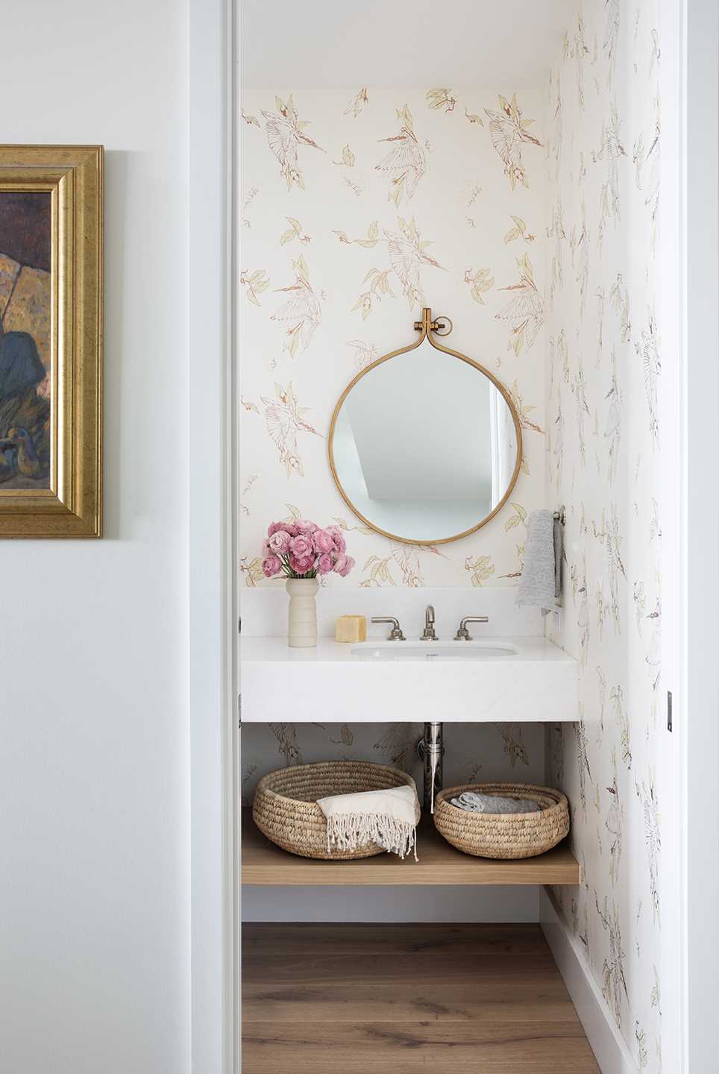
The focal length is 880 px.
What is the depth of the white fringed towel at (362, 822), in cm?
237.3
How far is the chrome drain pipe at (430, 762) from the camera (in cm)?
264.3
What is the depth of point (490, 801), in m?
2.55
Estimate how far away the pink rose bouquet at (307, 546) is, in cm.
267.8
